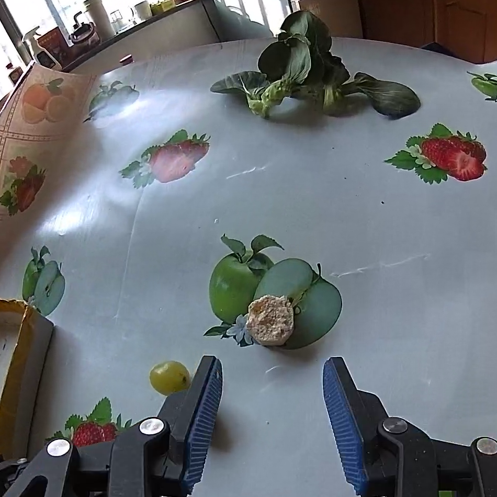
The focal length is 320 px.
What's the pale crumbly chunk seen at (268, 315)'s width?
2.8 centimetres

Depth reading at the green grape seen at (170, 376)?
18.6 centimetres

